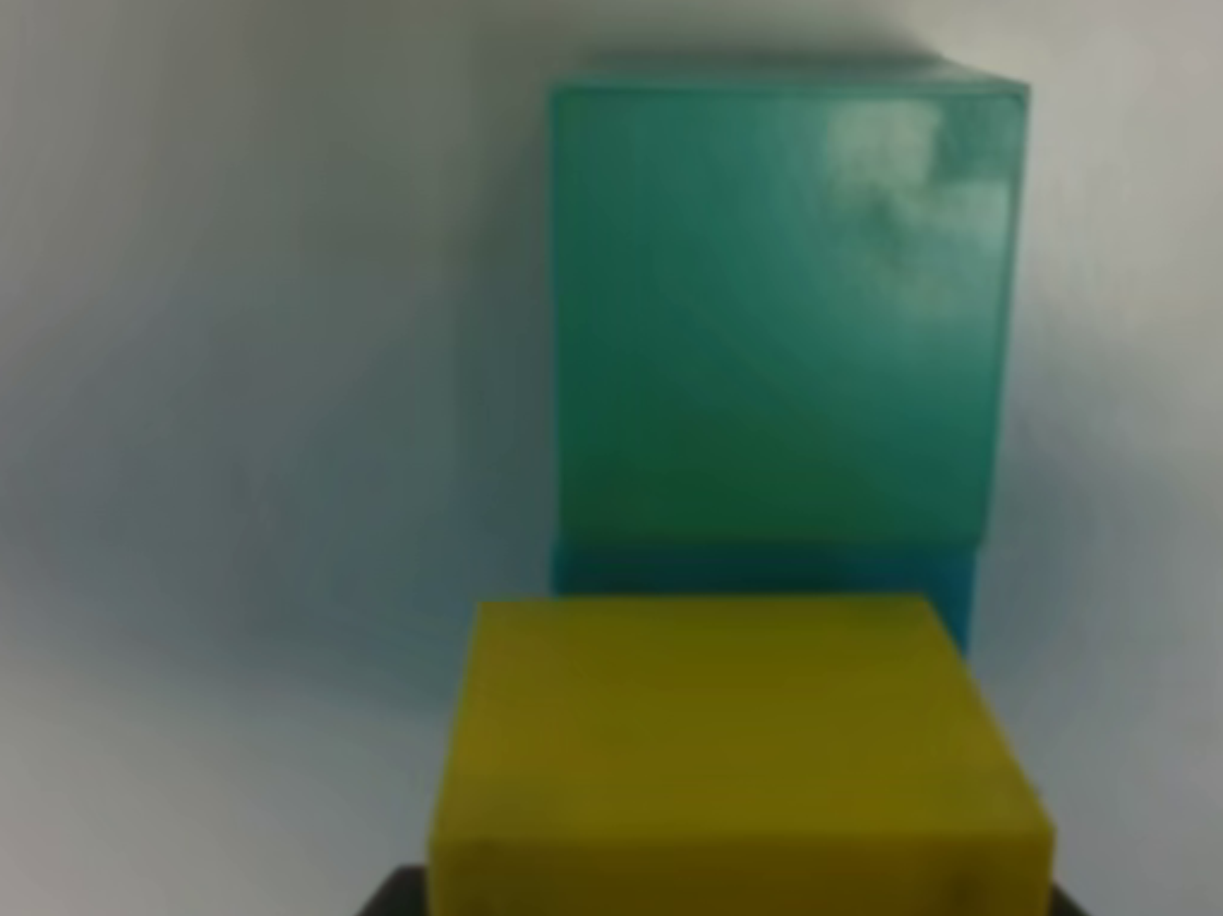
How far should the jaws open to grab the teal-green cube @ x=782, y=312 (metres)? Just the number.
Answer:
0.043
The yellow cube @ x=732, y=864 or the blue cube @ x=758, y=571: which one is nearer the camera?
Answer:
yellow cube
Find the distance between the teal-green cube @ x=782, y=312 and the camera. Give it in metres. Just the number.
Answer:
0.138
